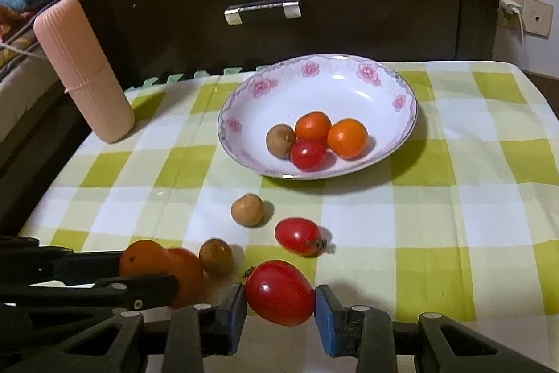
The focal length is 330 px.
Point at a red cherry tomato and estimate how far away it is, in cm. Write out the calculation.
Location: (279, 292)
Edge pixels: (254, 268), (306, 320)
Size in the image = √((306 - 254)² + (320 - 268)²) = 74 px
Physical size ≈ 3.1 cm
Depth = focal length · physical size / size in the image = 330 · 3.1 / 74 = 13.8 cm
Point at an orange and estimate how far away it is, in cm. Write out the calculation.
Location: (348, 135)
Edge pixels: (333, 125), (363, 152)
Size in the image = √((363 - 333)² + (152 - 125)²) = 40 px
Physical size ≈ 3.2 cm
Depth = focal length · physical size / size in the image = 330 · 3.2 / 40 = 26.4 cm
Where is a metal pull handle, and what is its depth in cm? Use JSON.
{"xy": [259, 10], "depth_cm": 32.5}
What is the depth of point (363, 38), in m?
0.342
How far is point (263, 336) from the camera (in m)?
0.210
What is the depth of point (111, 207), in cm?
30.7
